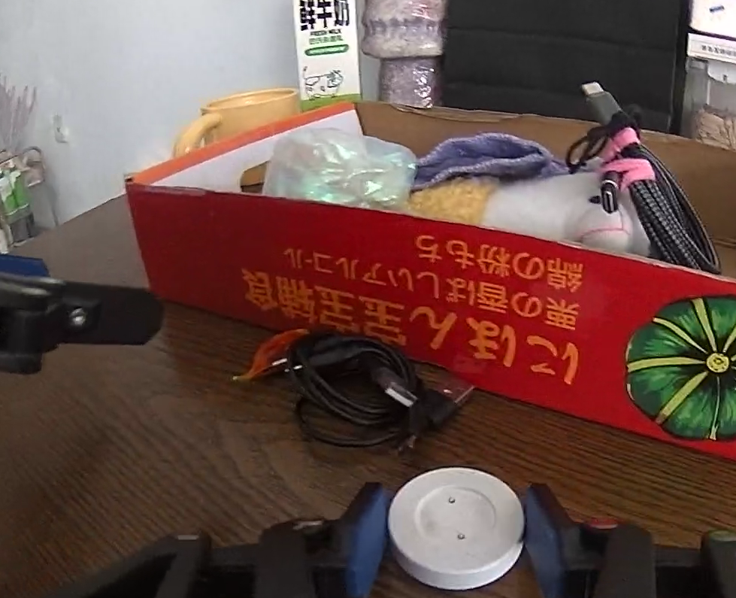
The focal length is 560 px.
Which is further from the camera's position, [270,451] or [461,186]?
[461,186]

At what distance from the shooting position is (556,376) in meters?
0.189

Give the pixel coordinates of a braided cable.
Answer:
[666, 200]

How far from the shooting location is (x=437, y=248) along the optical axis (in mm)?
191

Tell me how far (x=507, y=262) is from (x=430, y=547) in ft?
0.307

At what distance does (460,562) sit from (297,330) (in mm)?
134

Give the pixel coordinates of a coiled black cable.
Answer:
(357, 396)

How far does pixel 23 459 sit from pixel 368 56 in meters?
0.576

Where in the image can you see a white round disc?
[456,528]

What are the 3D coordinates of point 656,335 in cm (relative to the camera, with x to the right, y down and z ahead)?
(9.1, 1.0, 16.0)

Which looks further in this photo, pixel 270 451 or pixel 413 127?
pixel 413 127

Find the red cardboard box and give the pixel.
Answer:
[455,306]

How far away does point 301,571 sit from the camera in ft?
0.248

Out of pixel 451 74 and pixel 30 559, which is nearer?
pixel 30 559

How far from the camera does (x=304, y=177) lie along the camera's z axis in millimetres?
221

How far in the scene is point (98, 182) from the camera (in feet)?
4.648

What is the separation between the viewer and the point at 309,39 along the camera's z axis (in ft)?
1.983

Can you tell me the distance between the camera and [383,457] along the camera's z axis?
0.187 meters

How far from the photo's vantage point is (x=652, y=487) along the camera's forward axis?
0.161 metres

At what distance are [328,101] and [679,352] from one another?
1.853 ft

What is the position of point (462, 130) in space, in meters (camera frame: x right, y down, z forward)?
(0.067, -0.126, 0.400)
